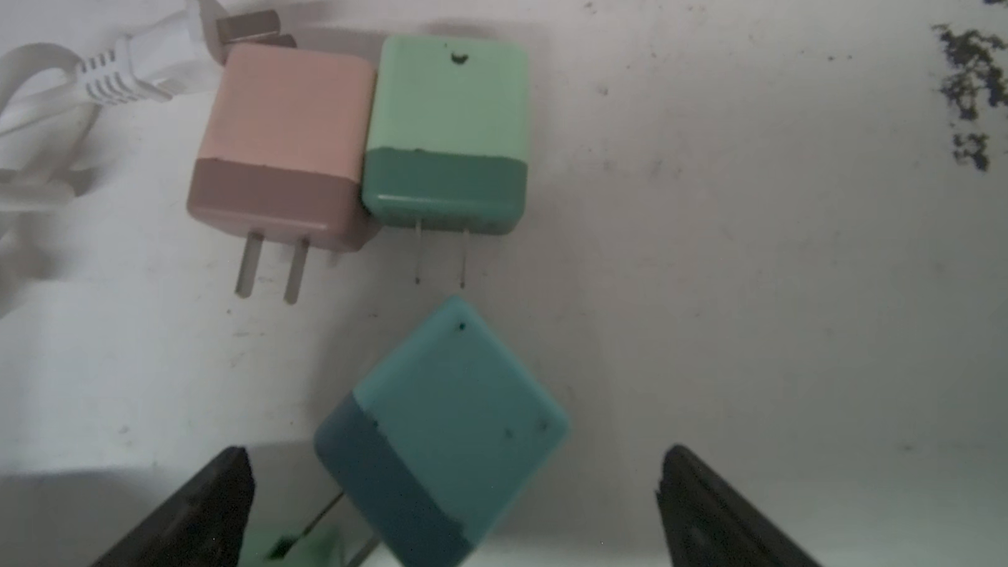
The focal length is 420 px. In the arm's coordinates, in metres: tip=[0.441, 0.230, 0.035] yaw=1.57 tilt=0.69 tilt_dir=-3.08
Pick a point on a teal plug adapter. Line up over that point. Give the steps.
Teal plug adapter: at (462, 398)
Where the gripper would land: (451, 467)
Error right in the image ≈ 0.003 m
Error up in the image ≈ 0.014 m
Image right, in the arm's axes = (cos(yaw), sin(yaw)) = (cos(1.57), sin(1.57)) = (0.001, 1.000)
Image up, in the arm's axes = (-sin(yaw), cos(yaw)) = (-1.000, 0.001)
Move = error right · image right + error up · image up = 0.003 · (0.001, 1.000) + 0.014 · (-1.000, 0.001) = (-0.014, 0.003) m
New position = tip + move = (0.441, 0.230) + (-0.014, 0.003) = (0.427, 0.233) m
Distance to move = √((-0.014)² + 0.003²) = 0.014 m
Already lined up (within 0.02 m)? 0.014 < 0.02, so yes
